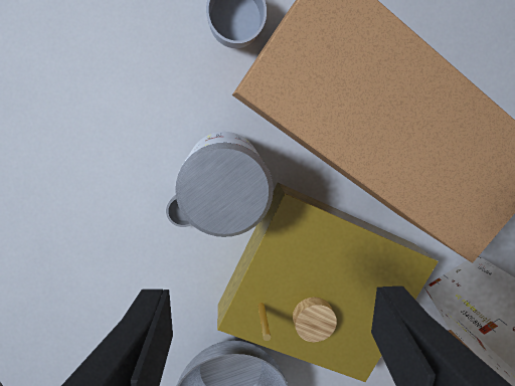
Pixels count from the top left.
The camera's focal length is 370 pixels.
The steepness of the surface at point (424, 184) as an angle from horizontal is 0°.
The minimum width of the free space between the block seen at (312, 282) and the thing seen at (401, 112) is 2 cm.
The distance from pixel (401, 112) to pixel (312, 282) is 19 cm.
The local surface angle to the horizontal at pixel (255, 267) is 1°.
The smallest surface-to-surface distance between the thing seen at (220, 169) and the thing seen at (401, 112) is 3 cm.
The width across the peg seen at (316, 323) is 4 cm.
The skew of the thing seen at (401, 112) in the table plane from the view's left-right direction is 35°.
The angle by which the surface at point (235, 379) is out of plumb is 90°.
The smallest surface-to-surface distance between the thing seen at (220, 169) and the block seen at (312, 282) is 2 cm.
